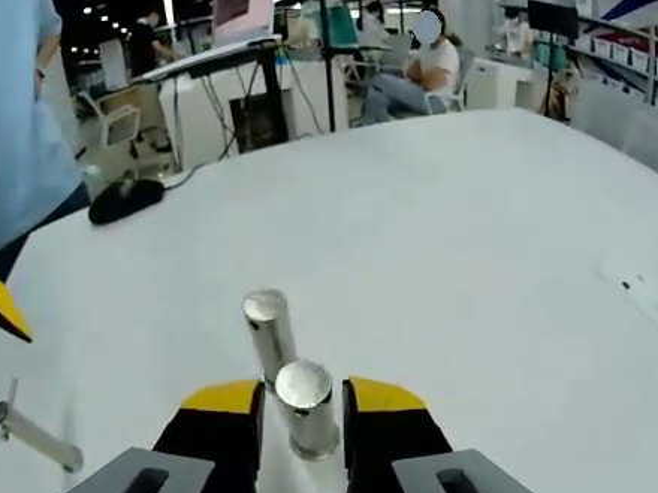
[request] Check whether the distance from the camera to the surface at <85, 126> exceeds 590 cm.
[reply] No
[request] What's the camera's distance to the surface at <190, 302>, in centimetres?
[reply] 21.7 cm
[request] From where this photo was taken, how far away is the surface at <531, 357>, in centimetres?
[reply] 16.1 cm
